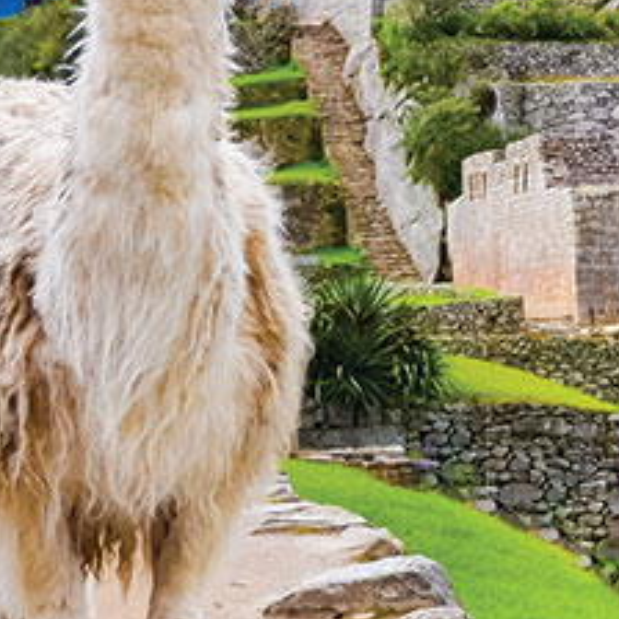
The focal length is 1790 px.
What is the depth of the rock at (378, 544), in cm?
695.1
